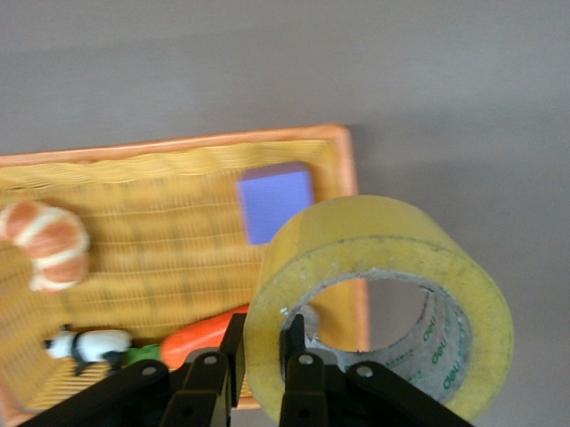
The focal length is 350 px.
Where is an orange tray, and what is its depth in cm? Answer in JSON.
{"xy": [178, 142], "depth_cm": 29.3}
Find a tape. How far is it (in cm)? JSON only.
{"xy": [383, 294], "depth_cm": 40.5}
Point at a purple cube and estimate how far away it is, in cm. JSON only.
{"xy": [276, 200], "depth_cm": 30.1}
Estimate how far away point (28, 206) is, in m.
0.333
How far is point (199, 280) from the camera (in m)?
0.390
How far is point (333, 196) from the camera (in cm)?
32.1
